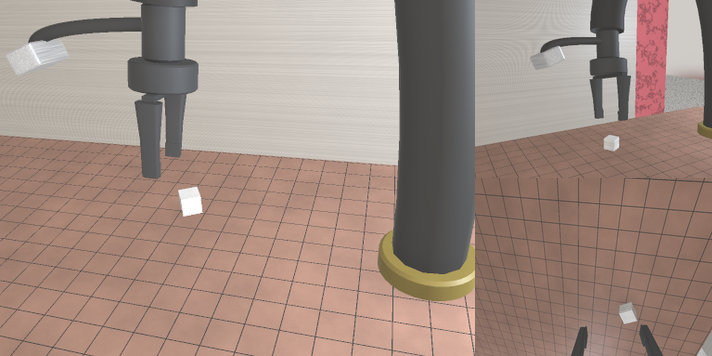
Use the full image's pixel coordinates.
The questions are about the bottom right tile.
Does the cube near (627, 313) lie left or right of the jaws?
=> right
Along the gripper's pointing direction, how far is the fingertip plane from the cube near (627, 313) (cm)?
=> 4.1
